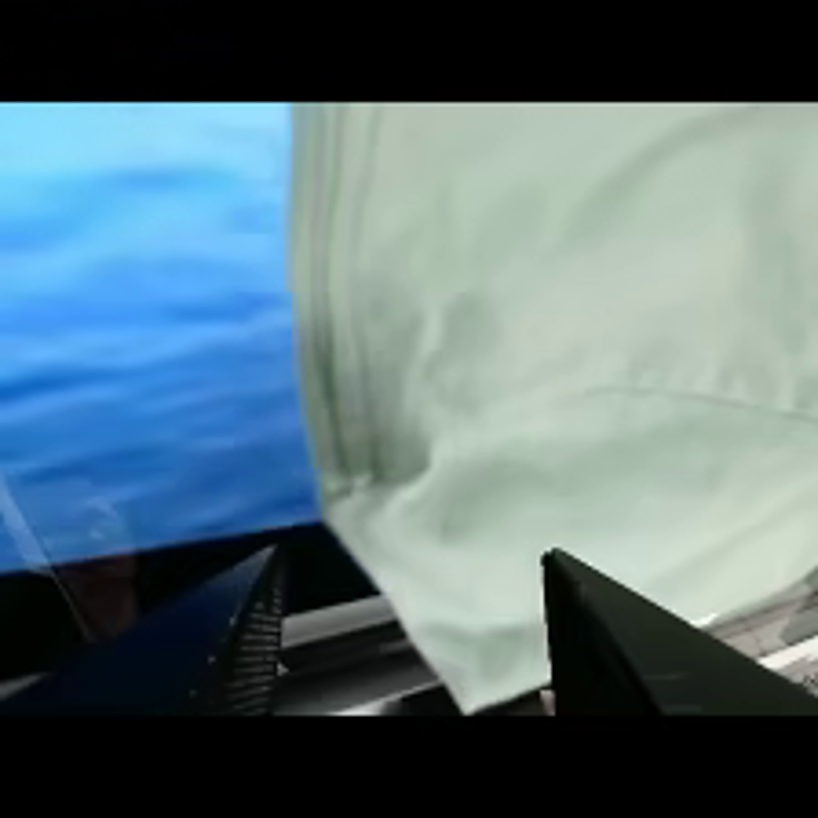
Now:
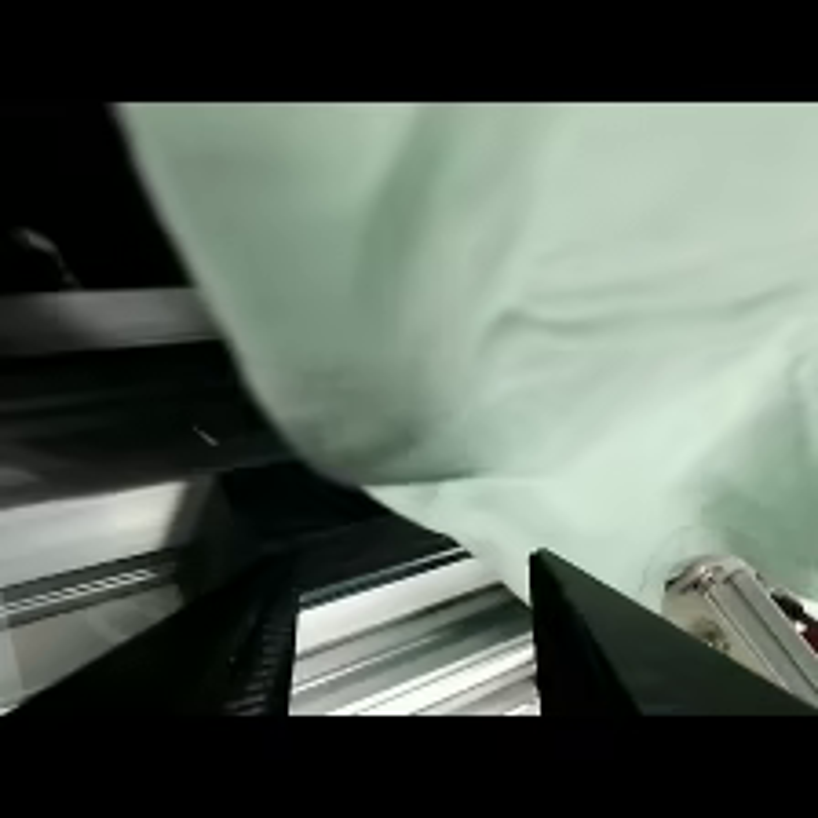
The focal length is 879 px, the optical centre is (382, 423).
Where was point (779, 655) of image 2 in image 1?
out of view
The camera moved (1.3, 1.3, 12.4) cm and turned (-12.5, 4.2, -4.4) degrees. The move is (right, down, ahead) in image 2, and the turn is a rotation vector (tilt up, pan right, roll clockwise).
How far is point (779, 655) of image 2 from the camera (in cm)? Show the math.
Same point in image 1: out of view, so can't triangulate
Depth by eye ~ 37.1 cm
